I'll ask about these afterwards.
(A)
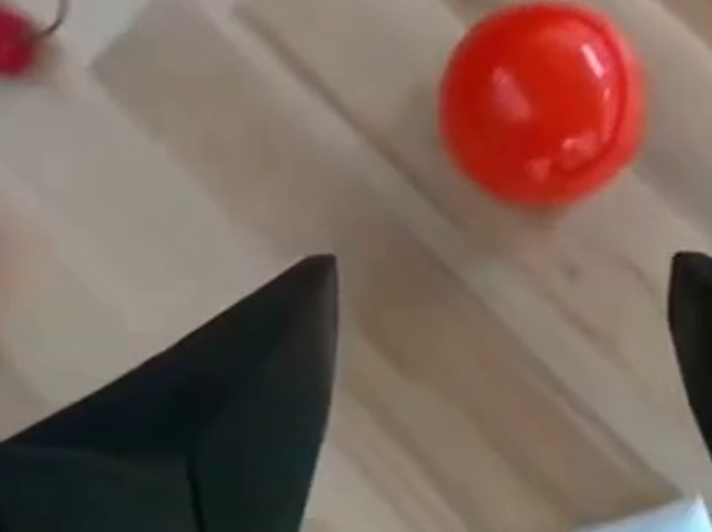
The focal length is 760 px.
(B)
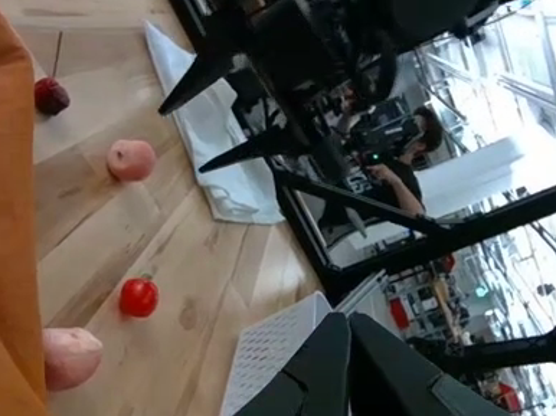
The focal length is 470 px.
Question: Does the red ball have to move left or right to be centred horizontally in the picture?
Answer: Right

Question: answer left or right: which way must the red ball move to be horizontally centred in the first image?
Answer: Left

